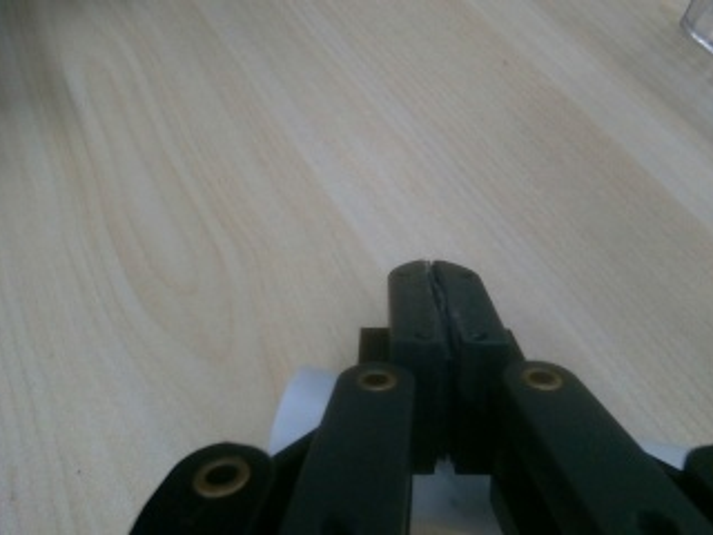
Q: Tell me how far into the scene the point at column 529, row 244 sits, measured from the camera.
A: Close to 13.1 cm.
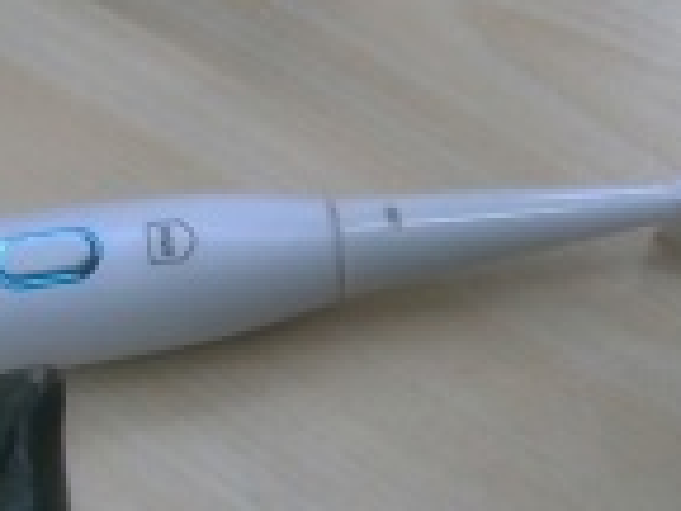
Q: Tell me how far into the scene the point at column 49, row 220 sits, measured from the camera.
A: Close to 16.0 cm.
